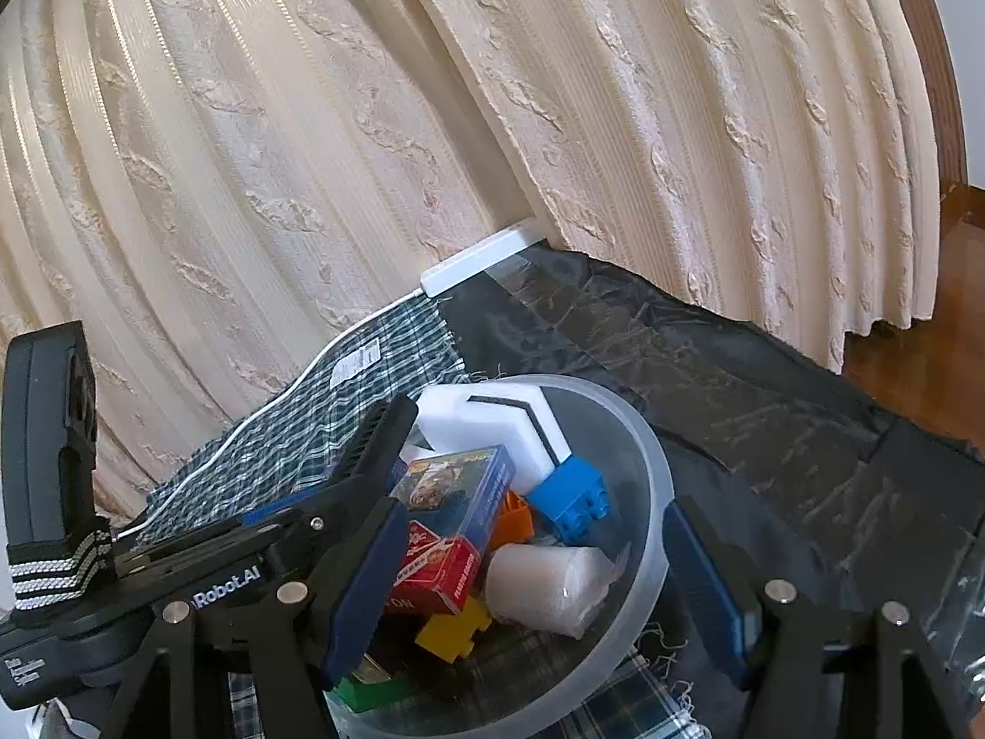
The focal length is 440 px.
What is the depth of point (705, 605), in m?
0.078
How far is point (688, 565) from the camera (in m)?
0.091
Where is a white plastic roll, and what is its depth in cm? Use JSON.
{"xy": [544, 587], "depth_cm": 15.6}
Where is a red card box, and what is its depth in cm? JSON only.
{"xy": [438, 569], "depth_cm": 15.1}
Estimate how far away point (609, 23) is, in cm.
38.8
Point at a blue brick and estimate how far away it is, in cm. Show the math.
Pixel: (573, 498)
Opposite edges: (550, 524), (601, 475)
Size in the image = √((601 - 550)² + (524 - 475)²) = 71 px
Actual size ≈ 3.2 cm
Depth = focal length × actual size / size in the image = 440 × 3.2 / 71 = 19.8 cm
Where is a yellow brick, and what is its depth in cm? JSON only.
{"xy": [452, 637], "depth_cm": 16.2}
